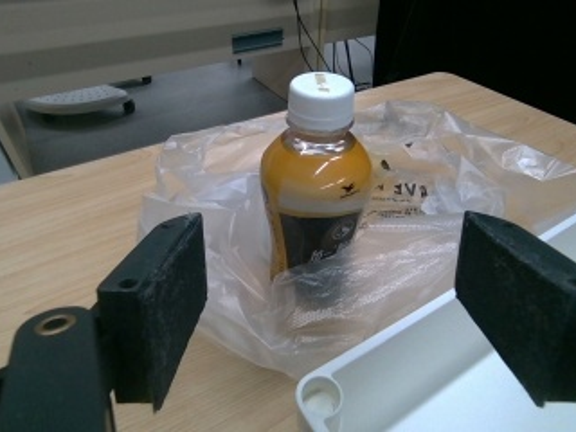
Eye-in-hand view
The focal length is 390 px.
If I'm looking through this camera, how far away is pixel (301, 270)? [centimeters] That's 19.3 cm.
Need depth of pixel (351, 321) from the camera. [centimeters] Roughly 17.6 cm from the viewpoint.
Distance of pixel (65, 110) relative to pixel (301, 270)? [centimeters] Around 179.9 cm.
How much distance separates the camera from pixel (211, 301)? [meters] I'd say 0.185 m.
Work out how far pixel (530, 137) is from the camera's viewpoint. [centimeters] Depth: 47.9 cm.
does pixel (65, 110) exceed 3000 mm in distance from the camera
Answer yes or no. no
